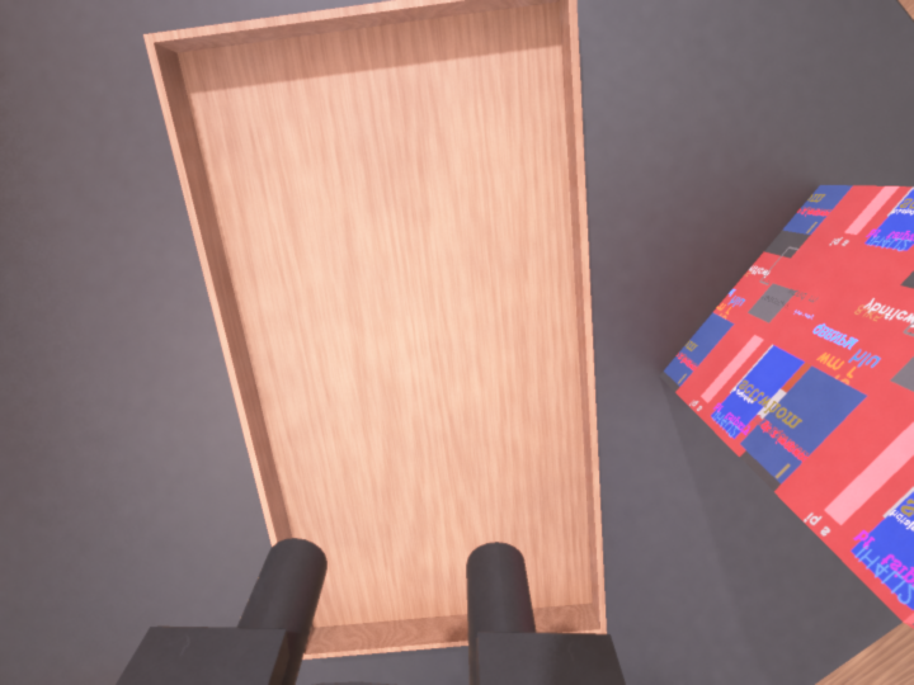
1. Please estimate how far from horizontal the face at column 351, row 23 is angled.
89 degrees
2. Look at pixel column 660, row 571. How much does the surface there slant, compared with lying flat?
0 degrees
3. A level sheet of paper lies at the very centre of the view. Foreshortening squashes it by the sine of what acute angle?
73 degrees
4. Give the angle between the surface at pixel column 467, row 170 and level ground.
0 degrees
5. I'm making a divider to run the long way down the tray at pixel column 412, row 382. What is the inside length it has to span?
11.1 inches
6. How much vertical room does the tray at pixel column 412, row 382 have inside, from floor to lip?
0.7 inches
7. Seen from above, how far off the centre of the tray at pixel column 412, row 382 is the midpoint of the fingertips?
0.3 inches
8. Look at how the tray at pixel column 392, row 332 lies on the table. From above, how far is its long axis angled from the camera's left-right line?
83 degrees
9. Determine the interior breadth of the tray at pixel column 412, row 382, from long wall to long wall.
5.9 inches
